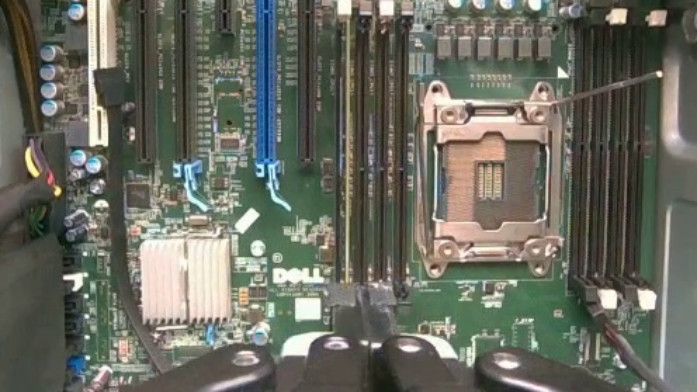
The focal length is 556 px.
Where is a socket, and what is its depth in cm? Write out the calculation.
Location: (489, 178)
Edge pixels: (487, 261), (489, 99)
Apparent size = sqrt((489 - 487)^2 + (261 - 99)^2) = 162 px
True size ≈ 8.4 cm
Distance = focal length * true size / apparent size = 556 * 8.4 / 162 = 28.8 cm
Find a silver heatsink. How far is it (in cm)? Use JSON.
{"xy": [186, 277], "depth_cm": 28.3}
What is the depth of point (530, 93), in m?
0.290
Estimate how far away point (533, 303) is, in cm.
29.5
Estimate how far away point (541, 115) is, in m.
0.286
